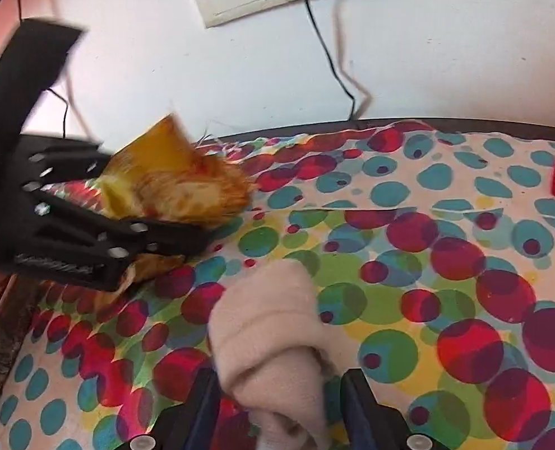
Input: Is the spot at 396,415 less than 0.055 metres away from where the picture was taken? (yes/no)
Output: No.
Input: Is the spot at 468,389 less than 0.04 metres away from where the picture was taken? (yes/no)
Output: No.
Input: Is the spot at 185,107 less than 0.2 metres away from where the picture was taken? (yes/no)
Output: No.
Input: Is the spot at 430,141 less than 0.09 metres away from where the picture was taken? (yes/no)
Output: No.
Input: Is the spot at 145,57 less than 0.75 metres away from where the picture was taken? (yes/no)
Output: Yes.
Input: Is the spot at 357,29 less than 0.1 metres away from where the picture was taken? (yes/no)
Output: No.
